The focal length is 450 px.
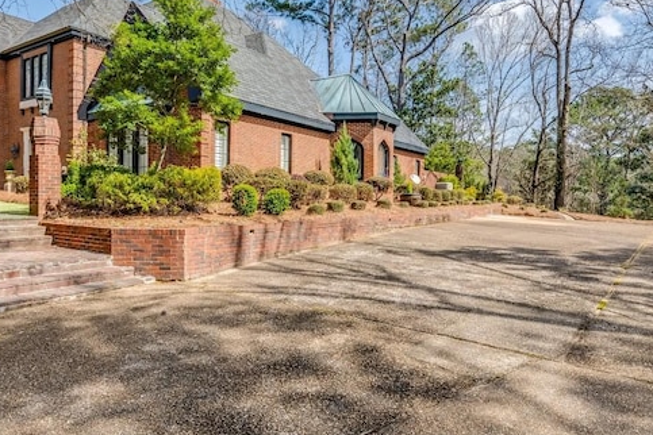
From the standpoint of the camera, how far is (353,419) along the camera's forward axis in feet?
9.42

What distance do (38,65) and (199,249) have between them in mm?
15610

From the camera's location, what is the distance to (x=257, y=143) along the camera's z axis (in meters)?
15.6

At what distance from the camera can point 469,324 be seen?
16.1 feet

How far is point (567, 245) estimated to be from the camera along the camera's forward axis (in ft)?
36.5

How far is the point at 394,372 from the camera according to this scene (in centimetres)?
362

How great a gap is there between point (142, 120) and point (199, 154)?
157 inches

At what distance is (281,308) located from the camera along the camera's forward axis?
5.44m

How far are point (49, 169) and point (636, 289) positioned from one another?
33.9 ft

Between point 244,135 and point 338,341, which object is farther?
point 244,135

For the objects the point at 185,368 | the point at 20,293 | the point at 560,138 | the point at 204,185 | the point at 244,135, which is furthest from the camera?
the point at 560,138

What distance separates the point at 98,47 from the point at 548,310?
17.6 metres

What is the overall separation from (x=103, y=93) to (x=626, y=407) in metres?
10.4

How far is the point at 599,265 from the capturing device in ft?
28.0

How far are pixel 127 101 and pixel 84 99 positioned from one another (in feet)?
28.6

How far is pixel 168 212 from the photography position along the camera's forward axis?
8839mm

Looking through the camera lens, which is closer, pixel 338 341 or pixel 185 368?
pixel 185 368

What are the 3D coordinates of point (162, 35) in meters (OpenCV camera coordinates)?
(-3.53, -3.92, 9.50)

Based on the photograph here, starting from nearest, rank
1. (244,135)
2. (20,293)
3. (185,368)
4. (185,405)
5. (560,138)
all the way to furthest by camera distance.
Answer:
1. (185,405)
2. (185,368)
3. (20,293)
4. (244,135)
5. (560,138)

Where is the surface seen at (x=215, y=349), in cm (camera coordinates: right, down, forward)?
(-100, 118, 405)

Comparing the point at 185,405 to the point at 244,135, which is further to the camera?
the point at 244,135

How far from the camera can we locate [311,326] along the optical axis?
4.76 meters

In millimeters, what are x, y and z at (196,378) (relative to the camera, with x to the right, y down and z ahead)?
(-984, 1218, 3409)
